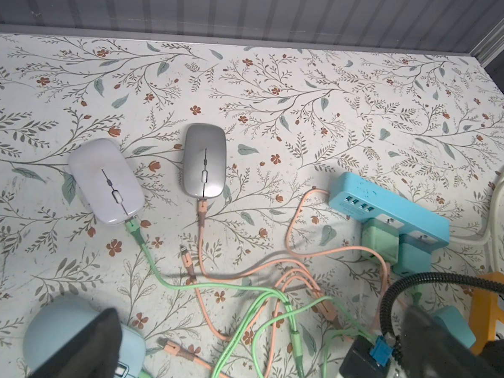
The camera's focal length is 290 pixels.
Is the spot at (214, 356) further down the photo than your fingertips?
yes
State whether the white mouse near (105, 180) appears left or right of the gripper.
left
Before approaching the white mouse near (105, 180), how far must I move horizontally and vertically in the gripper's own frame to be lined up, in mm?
left: 177 mm; down: 81 mm
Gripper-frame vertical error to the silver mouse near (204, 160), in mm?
down: 82 mm
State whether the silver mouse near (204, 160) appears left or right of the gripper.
left
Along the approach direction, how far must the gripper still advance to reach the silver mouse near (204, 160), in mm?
roughly 268 mm
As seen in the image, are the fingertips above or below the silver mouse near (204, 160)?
below
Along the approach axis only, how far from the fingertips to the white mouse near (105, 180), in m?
roughly 0.220 m
